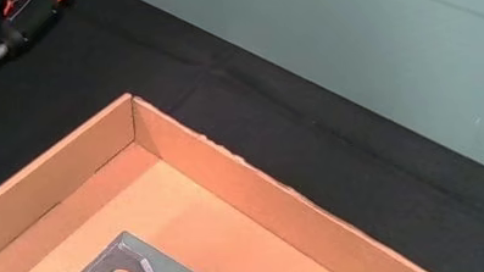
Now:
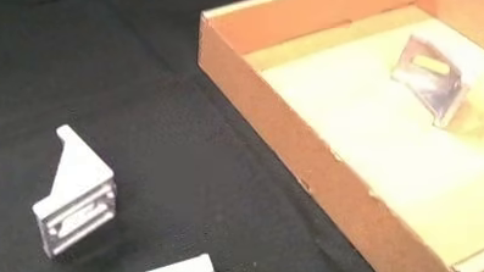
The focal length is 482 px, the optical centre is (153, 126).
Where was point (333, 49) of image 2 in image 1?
[36, 265]
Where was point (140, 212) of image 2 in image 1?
out of view
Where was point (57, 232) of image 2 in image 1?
out of view
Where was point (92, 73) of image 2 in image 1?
out of view
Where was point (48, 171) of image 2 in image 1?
out of view
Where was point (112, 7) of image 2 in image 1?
out of view
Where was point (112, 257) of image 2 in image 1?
out of view
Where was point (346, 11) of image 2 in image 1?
[46, 198]
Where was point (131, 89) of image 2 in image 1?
out of view
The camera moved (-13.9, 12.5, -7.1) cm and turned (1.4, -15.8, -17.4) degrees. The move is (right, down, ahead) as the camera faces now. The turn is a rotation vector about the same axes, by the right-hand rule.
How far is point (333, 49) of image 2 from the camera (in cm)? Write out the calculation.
Same point in image 1: (36, 265)
Lens distortion: small
Corrected for the turn = (36, 265) rotated by (-1.4, 15.8, 17.4) degrees = (132, 252)
Shift in y = 252 − 49 = 203 px
Pixels from centre = 252 − 126 = 126 px
Depth = (focal length × move down − pixels from centre × move ahead) / shift = (482 × 12.5 − 126 × (-7.1)) / 203 = (6025 − (-894.6)) / 203 = 6919.6 / 203 = 34.1 cm
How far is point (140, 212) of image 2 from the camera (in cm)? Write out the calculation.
Same point in image 1: out of view, so can't triangulate
Depth by eye ≈ 24.4 cm
